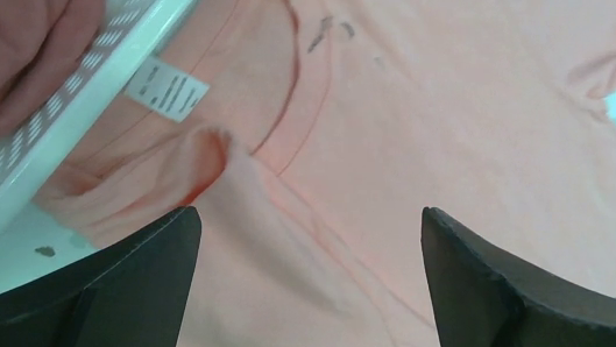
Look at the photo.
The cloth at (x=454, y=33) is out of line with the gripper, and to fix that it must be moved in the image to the left.
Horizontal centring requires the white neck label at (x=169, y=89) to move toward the right.
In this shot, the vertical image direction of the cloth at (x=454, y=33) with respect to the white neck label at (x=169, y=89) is up.
